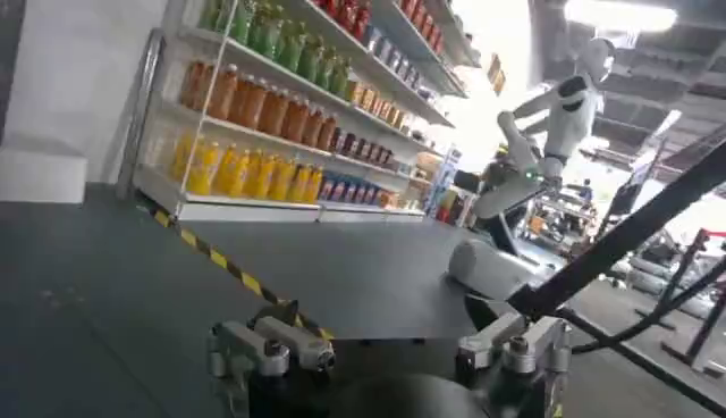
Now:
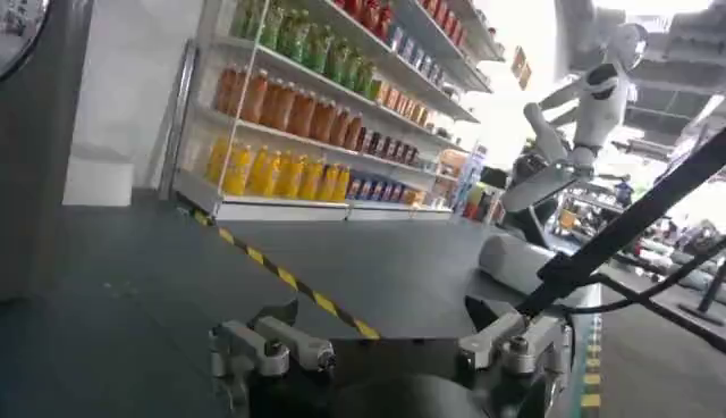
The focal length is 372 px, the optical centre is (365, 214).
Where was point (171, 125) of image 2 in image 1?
[132, 118]
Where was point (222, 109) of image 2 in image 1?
[188, 104]
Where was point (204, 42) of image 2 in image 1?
[170, 33]
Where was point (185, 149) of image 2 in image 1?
[147, 144]
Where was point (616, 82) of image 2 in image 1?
[585, 95]
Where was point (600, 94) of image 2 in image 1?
[570, 107]
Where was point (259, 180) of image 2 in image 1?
[226, 179]
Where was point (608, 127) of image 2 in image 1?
[577, 138]
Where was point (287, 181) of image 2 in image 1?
[256, 181]
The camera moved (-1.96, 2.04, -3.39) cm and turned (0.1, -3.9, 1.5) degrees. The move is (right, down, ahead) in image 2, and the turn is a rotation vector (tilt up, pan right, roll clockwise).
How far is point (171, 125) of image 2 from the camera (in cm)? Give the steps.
Same point in image 1: (132, 118)
Lens distortion: small
Without the rotation = (132, 118) rotated by (-0.1, 3.9, -1.5) degrees = (164, 128)
Parallax in x = 164 - 171 = -7 px, too small to triangulate
Depth by eye ≈ 171.6 cm
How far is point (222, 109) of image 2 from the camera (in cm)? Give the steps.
Same point in image 1: (188, 104)
Lens distortion: small
Without the rotation = (188, 104) rotated by (-0.1, 3.9, -1.5) degrees = (216, 112)
Parallax in x = 216 - 222 = -6 px, too small to triangulate
Depth by eye ≈ 177.1 cm
